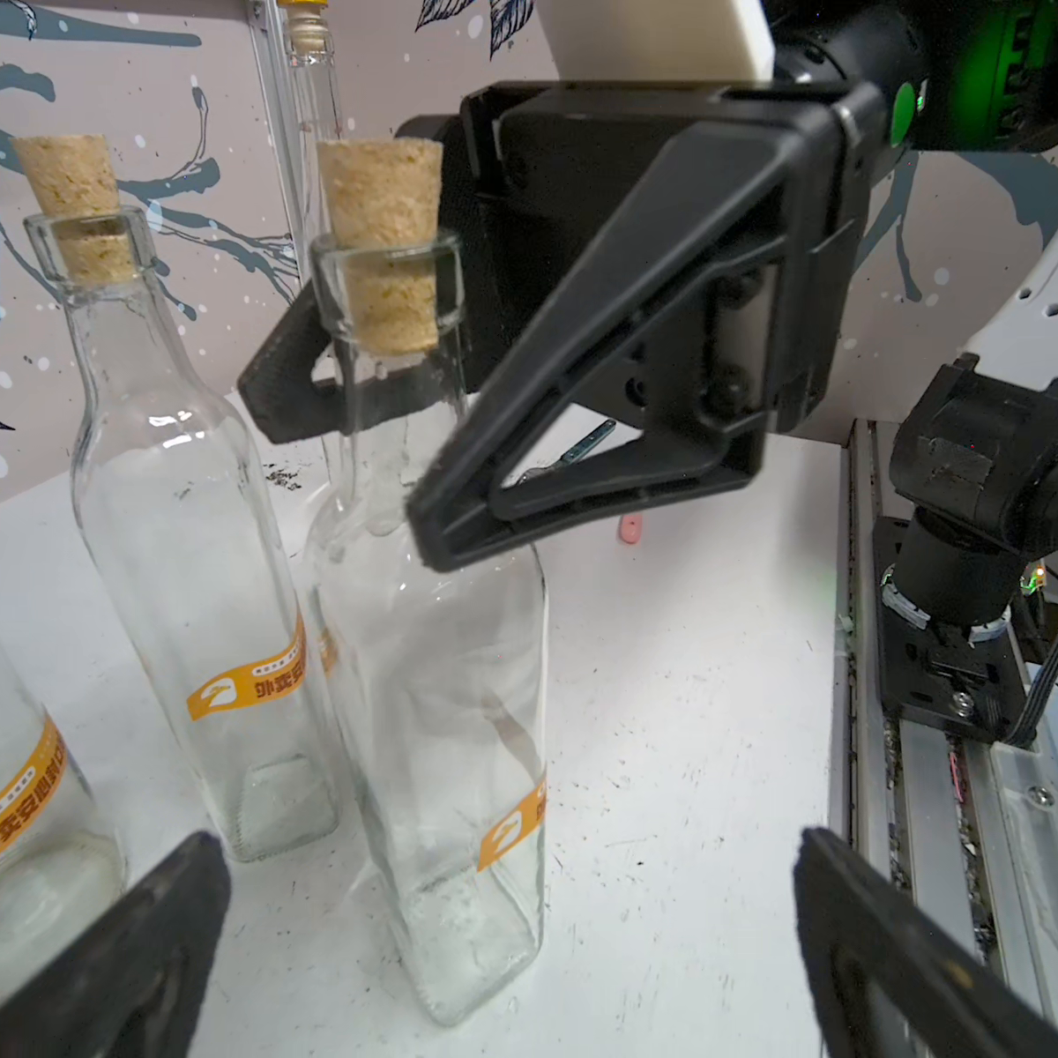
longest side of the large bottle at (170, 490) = 25 cm
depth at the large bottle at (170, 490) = 19 cm
